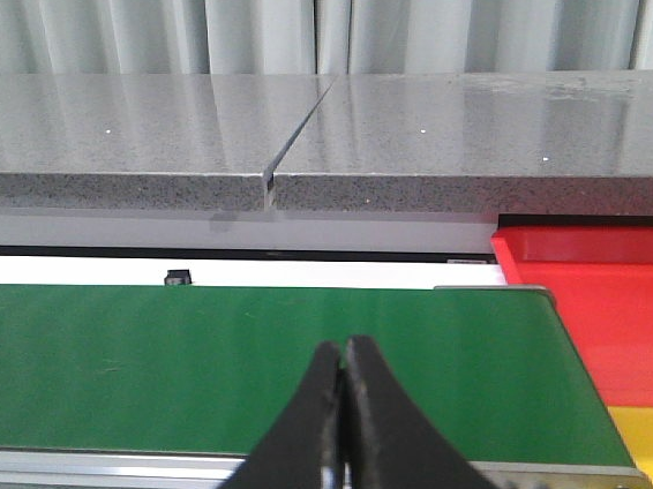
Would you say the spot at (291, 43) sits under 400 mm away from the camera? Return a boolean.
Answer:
False
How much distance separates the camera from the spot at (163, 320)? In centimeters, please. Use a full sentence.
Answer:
Looking through the camera, the spot at (163, 320) is about 36.0 cm away.
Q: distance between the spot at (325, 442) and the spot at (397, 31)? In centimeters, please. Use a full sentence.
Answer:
The real-world distance between the spot at (325, 442) and the spot at (397, 31) is approximately 115.6 cm.
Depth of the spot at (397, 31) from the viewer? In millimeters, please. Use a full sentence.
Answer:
From where the picture was taken, the spot at (397, 31) is about 1130 mm away.
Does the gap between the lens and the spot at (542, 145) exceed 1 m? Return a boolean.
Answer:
False
